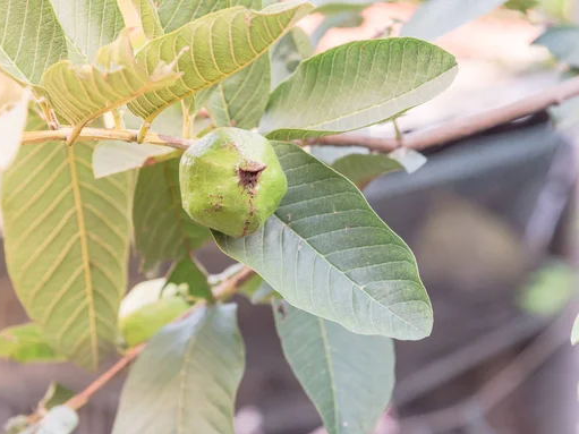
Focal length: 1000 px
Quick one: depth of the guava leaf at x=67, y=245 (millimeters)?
Close to 492 mm.
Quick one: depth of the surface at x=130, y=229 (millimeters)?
Close to 499 mm.
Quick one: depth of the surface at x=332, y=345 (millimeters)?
Close to 484 mm.
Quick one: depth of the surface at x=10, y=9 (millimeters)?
Close to 355 mm.
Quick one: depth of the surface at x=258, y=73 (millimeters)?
Close to 408 mm.
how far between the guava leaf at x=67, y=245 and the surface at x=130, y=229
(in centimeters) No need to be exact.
Looks like 3 cm.
